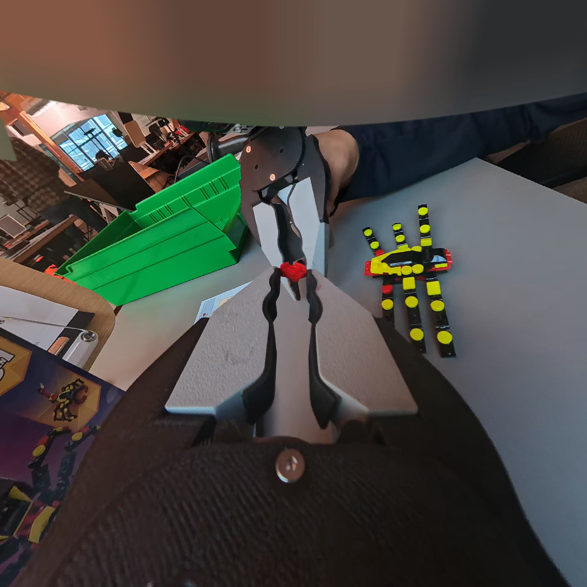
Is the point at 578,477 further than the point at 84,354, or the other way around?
the point at 84,354

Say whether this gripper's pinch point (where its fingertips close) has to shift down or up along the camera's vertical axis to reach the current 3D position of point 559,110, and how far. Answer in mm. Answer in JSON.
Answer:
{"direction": "up", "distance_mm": 175}

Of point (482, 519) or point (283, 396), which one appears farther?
point (283, 396)

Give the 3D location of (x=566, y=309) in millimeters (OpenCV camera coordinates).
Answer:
(163, 9, 147)

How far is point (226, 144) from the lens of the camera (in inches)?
27.46

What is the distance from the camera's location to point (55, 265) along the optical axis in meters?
1.602

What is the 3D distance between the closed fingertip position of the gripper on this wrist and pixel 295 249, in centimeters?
11.1

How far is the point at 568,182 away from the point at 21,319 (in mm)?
574

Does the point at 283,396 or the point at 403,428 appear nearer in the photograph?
the point at 403,428

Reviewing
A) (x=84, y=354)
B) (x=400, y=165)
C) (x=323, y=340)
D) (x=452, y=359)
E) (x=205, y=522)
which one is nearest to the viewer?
(x=205, y=522)

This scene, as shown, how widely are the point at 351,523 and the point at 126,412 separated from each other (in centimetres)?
5.7

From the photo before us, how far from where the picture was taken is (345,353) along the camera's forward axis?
80mm

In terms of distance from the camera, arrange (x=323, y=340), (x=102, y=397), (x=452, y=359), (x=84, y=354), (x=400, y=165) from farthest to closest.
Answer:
(x=400, y=165) → (x=84, y=354) → (x=102, y=397) → (x=452, y=359) → (x=323, y=340)

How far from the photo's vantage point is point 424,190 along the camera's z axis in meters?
0.292

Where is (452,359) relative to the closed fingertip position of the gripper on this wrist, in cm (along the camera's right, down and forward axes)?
(10.1, 5.7, 0.3)

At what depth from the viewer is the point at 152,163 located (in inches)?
120.81

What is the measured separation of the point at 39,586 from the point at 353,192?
0.347 metres

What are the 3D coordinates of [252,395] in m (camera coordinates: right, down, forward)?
(-0.011, 0.028, 0.069)

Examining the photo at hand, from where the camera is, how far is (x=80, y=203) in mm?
2549

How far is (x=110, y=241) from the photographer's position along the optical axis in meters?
0.477

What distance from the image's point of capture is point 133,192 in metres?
0.760

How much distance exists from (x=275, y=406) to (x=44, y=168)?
3.300 m

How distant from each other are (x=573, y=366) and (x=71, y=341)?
38.0 cm

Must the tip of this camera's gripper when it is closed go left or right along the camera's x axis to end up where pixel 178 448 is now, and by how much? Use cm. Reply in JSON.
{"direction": "left", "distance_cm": 2.6}

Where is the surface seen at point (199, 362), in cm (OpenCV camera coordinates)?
(-2.9, 2.1, 7.7)

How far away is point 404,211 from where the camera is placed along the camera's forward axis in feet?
0.919

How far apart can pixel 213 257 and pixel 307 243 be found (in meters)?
0.191
